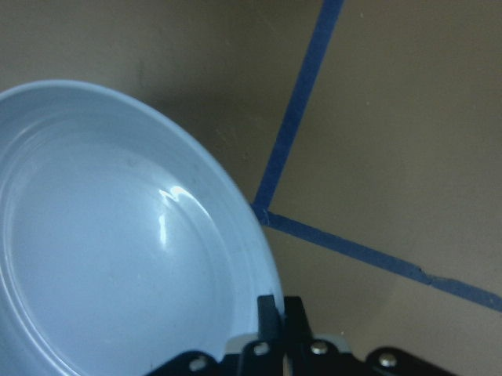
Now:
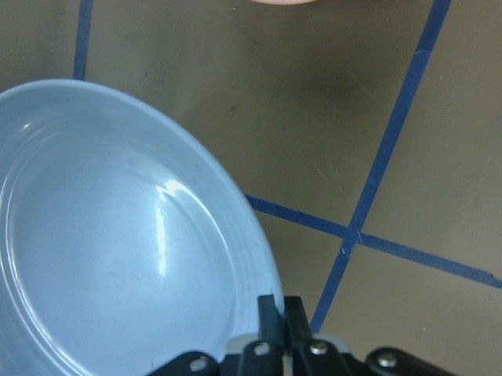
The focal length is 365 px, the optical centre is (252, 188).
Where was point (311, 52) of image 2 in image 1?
out of view
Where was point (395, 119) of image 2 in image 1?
[308, 68]
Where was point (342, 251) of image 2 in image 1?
hidden
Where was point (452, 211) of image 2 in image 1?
[375, 188]
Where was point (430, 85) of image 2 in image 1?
[350, 26]
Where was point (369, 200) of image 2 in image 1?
[276, 170]
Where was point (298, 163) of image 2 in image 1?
[192, 120]
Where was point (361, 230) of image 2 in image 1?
[269, 209]
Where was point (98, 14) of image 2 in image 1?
out of view
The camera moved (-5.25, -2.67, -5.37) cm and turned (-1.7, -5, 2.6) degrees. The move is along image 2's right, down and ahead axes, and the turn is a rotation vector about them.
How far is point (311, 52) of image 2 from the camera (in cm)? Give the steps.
In image 1: out of view, so can't triangulate
Depth by eye ≈ 24.7 cm
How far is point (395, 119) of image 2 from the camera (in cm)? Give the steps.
In image 1: (308, 68)
Lens distortion: small
With the camera's turn undone = (308, 68) rotated by (1.7, 5, -2.6) degrees = (336, 50)
Disparity in y = 50 − 119 = -69 px
Pixels from centre = 50 − 188 = -138 px
Depth = (focal length × move down − pixels from centre × move ahead) ÷ disparity = (365 × (-2.67) − (-138) × (-5.37)) ÷ (-69) = (-974.55 − 741.06) ÷ (-69) = -1715.61 ÷ (-69) = 24.9 cm
